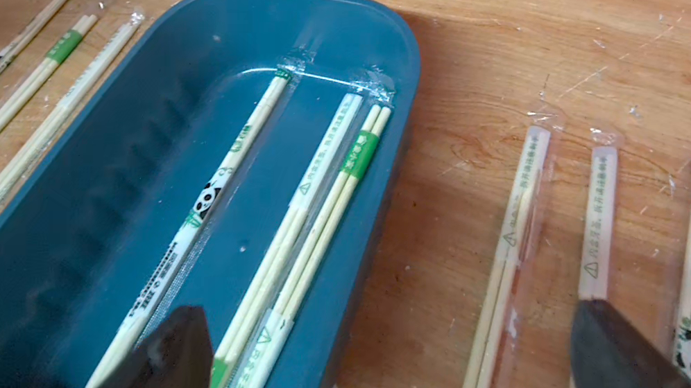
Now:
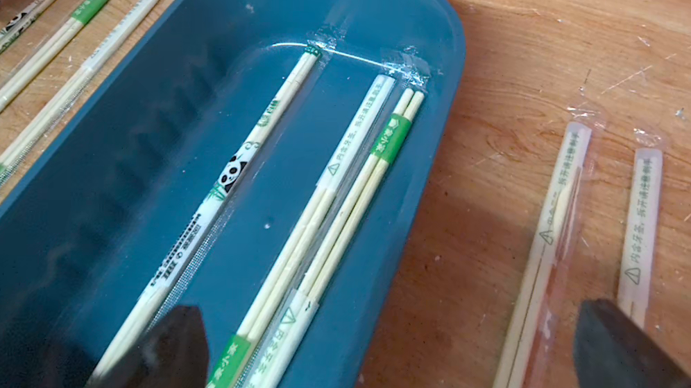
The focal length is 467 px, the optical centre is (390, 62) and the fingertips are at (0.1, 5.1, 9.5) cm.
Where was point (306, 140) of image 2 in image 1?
[278, 163]
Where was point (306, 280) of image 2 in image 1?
[280, 300]
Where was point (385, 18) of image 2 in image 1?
[349, 39]
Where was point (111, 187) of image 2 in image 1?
[88, 223]
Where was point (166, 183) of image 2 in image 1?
[143, 215]
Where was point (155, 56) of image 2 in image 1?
[126, 91]
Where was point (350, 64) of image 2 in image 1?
[320, 85]
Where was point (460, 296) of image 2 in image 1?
[430, 303]
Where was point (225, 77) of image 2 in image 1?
[198, 106]
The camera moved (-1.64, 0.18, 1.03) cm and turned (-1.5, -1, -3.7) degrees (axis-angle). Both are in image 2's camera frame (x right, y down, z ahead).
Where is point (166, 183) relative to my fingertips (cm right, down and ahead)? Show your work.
In image 1: (143, 215)
Lens distortion: small
With the camera's turn undone = (143, 215) rotated by (1.5, 1, 3.7) degrees = (146, 185)
Parallax in x = 146 - 166 = -20 px
Pixels from centre = 146 - 390 = -244 px
Depth = (focal length × move right - pixels from centre × move ahead) / parallax = (467 × (-1.64) - (-244) × 1.03) / (-20) = (-765.88 - (-251.32)) / (-20) = -514.56 / (-20) = 25.7 cm
Right of the camera ≈ -12.4 cm
Down from the camera ≈ 6.3 cm
Offset = (right, down, depth) - fingertips = (-12.4, 6.3, 25.7) - (0.1, 5.1, 9.5) = (-12.5, 1.2, 16.2) cm
Between the fingers? no
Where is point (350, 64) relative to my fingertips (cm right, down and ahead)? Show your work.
In image 1: (320, 85)
Lens distortion: small
With the camera's turn undone = (320, 85) rotated by (1.5, 1, 3.7) degrees = (327, 68)
Parallax in x = 327 - 350 = -23 px
Pixels from centre = 327 - 390 = -63 px
Depth = (focal length × move right - pixels from centre × move ahead) / parallax = (467 × (-1.64) - (-63) × 1.03) / (-23) = (-765.88 - (-64.89)) / (-23) = -700.99 / (-23) = 30.5 cm
Right of the camera = (x - centre x) × depth / focal length = (350 - 390) × 30.5 / 467 = -2.6 cm
Down from the camera = (y - centre y) × depth / focal length = (64 - 62) × 30.5 / 467 = 0.1 cm
Offset = (right, down, depth) - fingertips = (-2.6, 0.1, 30.5) - (0.1, 5.1, 9.5) = (-2.7, -5.0, 21.0) cm
Between the fingers? no
